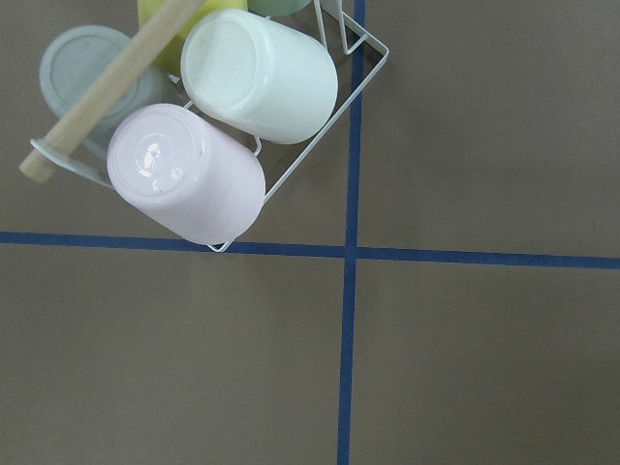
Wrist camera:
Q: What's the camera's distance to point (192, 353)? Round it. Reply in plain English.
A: 38 centimeters or so.
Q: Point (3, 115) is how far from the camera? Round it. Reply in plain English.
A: 40 centimeters from the camera.
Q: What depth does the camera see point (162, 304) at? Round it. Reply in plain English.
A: It's 39 centimeters away.
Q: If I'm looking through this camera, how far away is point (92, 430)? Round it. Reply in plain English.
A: Point (92, 430) sits about 38 centimeters away.
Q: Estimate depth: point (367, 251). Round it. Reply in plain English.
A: Estimated at 39 centimeters.
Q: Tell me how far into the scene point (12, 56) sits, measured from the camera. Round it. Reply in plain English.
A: Maybe 41 centimeters.
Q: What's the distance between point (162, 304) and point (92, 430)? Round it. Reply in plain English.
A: I'd say 12 centimeters.
